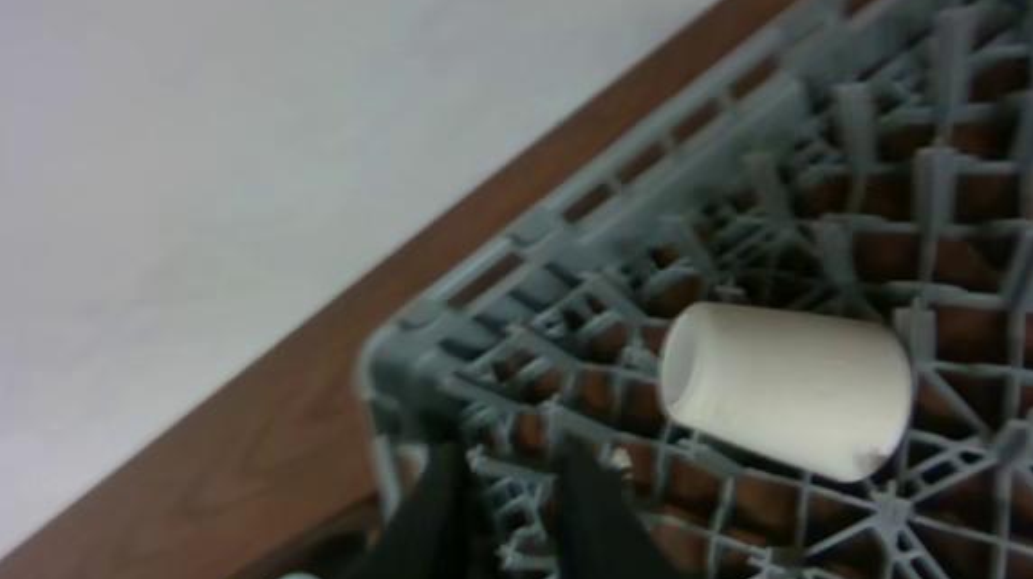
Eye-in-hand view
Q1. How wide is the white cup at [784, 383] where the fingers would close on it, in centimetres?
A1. 6.2 centimetres, roughly.

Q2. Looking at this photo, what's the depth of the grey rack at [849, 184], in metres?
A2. Estimated at 0.347 metres.

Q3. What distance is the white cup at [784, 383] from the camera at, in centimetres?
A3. 23.5 centimetres or so.

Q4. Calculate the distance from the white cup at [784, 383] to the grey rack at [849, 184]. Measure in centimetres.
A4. I get 17.6 centimetres.

